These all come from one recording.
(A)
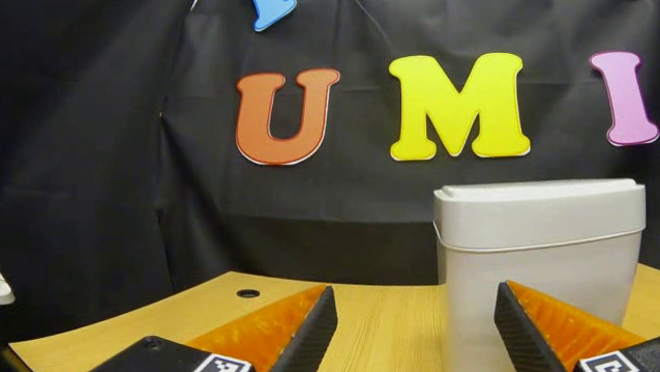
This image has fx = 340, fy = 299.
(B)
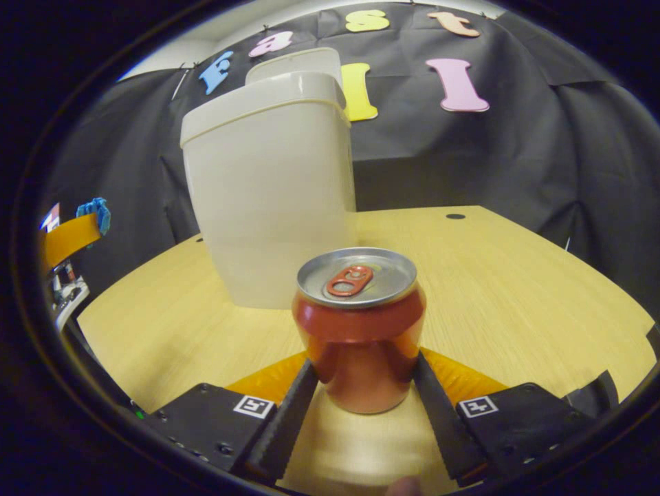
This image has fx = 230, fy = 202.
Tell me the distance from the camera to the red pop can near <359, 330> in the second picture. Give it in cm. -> Its depth is about 8.1 centimeters.
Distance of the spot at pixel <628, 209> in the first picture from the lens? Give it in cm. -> Looks like 17.8 centimeters.
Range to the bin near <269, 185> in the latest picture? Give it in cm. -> Depth: 21.2 centimeters.
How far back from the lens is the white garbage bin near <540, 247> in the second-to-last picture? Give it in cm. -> Around 19.9 centimeters.
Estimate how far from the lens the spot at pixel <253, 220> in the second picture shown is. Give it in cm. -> 22.9 centimeters or so.
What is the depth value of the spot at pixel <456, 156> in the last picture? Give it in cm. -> Its depth is about 56.5 centimeters.
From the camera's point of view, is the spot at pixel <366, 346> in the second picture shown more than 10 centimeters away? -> No
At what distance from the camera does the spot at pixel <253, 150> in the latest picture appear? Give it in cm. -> Close to 19.6 centimeters.
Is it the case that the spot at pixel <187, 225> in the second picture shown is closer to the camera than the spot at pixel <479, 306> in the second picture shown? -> No
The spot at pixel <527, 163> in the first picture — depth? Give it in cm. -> It's about 65.9 centimeters away.
